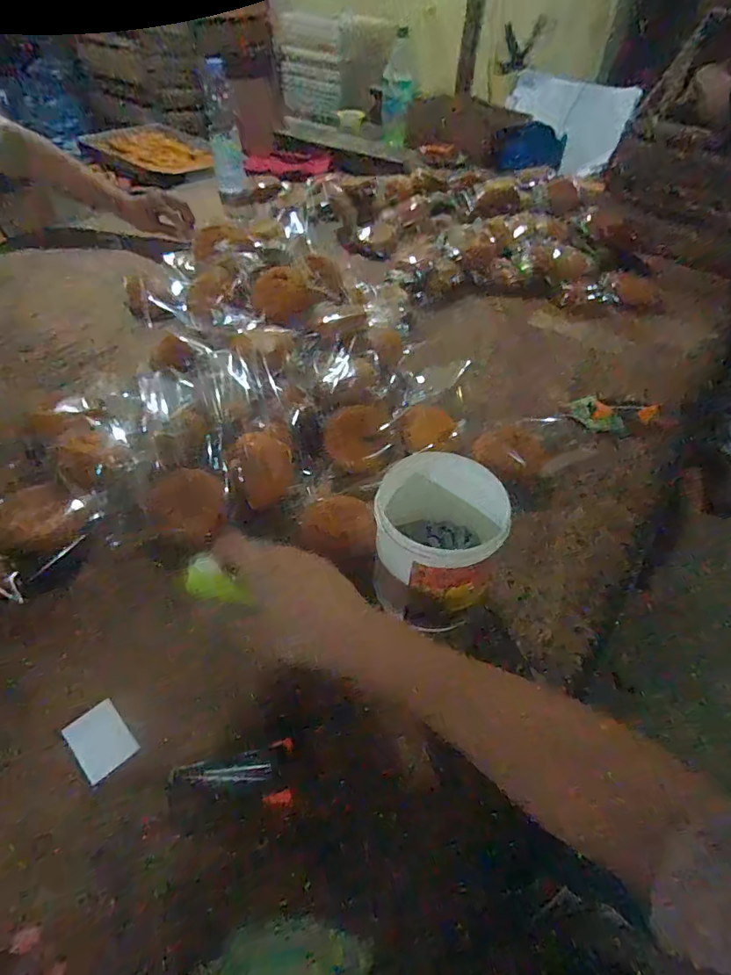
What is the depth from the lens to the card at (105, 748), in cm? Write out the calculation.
Edge pixels: (82, 714), (118, 768)
Real span across the view ≈ 5.1 cm
Apparent span = √((118 - 82)² + (768 - 714)²) = 65 px
Focal length ≈ 510 px
Depth = focal length · real span / apparent span = 510 · 5.1 / 65 = 40.0 cm
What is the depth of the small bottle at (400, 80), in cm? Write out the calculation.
Edge pixels: (400, 27), (397, 146)
Real span across the view ≈ 27.8 cm
Apparent span = √((400 - 397)² + (146 - 27)²) = 119 px
Depth = focal length · real span / apparent span = 510 · 27.8 / 119 = 119.1 cm
